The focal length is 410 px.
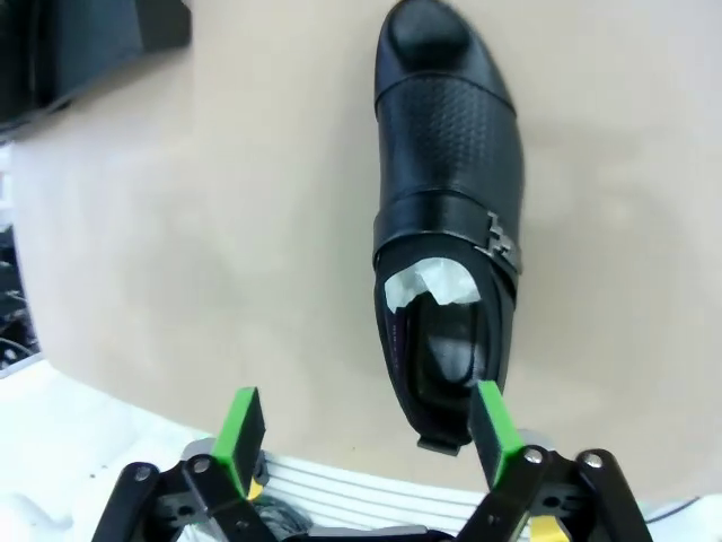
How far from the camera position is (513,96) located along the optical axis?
23.1 cm

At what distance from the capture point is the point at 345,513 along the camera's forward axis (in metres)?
0.561

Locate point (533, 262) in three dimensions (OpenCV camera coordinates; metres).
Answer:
(0.114, -0.010, 0.254)

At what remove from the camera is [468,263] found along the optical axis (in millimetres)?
176

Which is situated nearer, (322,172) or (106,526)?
(106,526)

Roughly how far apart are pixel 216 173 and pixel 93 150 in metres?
0.195

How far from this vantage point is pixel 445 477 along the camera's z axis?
1.052 feet

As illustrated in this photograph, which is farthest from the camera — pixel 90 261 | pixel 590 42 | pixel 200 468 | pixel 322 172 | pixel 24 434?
pixel 24 434

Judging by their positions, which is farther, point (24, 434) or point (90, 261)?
point (24, 434)

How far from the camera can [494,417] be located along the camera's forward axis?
0.365 ft

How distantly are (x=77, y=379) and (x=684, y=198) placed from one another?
2.469 ft

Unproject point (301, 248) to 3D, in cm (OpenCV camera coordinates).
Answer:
(-4.5, -2.2, 31.2)

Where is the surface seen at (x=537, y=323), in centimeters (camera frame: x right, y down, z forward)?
(12.1, 3.1, 26.2)

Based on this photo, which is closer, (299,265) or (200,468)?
(200,468)

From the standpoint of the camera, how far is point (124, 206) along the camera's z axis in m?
0.374

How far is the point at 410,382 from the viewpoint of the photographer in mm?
199

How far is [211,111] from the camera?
0.309 m

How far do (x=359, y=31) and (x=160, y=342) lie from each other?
359mm

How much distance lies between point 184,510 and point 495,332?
14.9 cm

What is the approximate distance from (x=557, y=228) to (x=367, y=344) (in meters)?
0.164

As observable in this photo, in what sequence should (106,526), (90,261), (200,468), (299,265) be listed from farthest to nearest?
(90,261)
(299,265)
(200,468)
(106,526)

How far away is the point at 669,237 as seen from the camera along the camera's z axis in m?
0.215

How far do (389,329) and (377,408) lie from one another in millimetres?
152
